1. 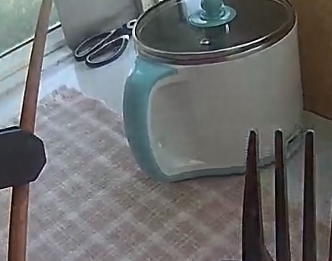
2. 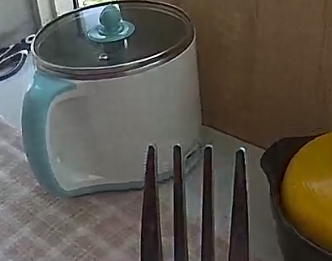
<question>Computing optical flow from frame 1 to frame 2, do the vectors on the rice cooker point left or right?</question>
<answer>left</answer>
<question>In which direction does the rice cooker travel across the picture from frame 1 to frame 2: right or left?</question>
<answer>left</answer>
